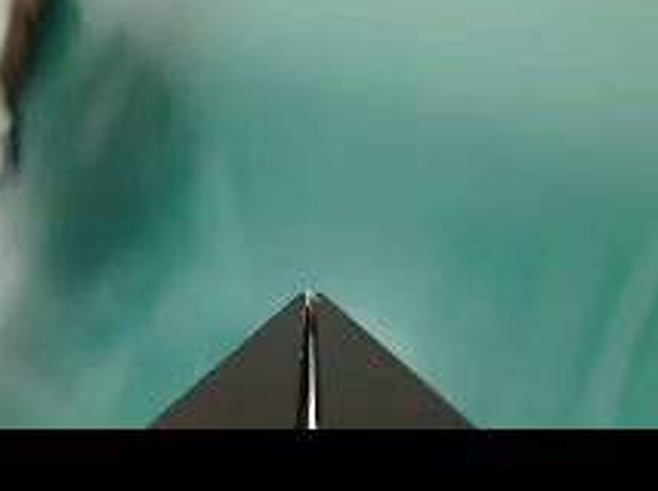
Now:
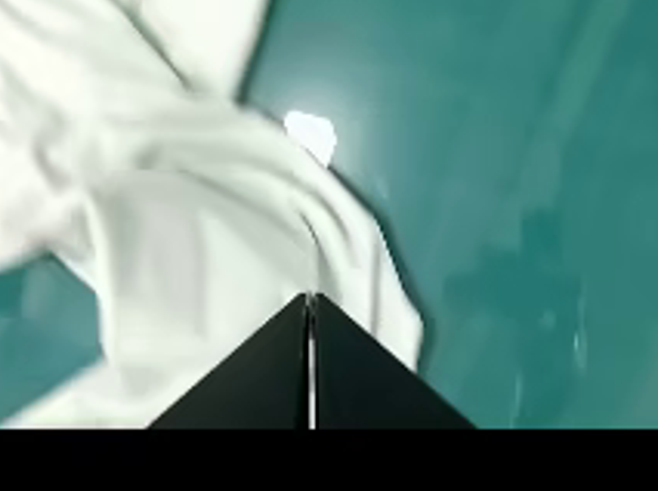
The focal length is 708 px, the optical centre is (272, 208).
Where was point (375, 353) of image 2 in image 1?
on the gripper
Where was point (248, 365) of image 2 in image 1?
on the gripper
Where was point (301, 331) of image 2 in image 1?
on the gripper
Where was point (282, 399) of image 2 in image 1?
on the gripper
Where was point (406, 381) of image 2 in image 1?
on the gripper
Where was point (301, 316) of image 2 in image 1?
on the gripper
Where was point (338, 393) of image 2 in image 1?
on the gripper
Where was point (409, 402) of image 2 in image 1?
on the gripper
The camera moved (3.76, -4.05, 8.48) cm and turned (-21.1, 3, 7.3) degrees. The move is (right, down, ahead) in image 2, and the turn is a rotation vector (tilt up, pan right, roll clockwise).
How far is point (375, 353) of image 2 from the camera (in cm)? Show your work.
In image 1: it moves with the camera, so can't triangulate
Depth by eye ~ 13.0 cm
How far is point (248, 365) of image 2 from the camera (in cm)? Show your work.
In image 1: it moves with the camera, so can't triangulate
Depth by eye ~ 12.5 cm
